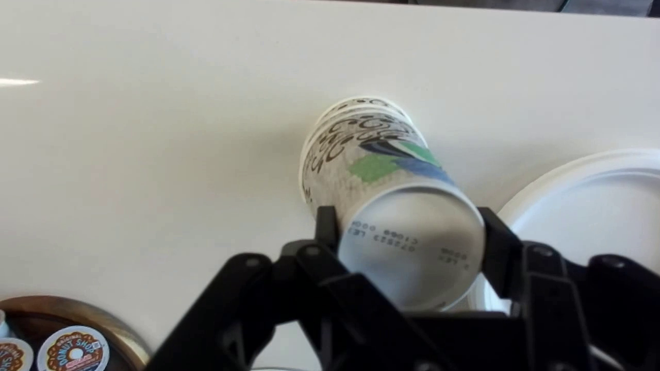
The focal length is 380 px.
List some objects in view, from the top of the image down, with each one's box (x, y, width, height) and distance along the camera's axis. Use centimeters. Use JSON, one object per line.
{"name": "coffee pod", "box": [299, 96, 186, 215], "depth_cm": 14.7}
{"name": "white paper plate", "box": [468, 149, 192, 163], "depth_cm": 31.4}
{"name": "round wooden tray", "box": [0, 296, 150, 75], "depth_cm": 33.0}
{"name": "coffee pod", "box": [0, 310, 12, 28], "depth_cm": 31.1}
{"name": "coffee pod", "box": [37, 326, 72, 45], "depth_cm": 31.2}

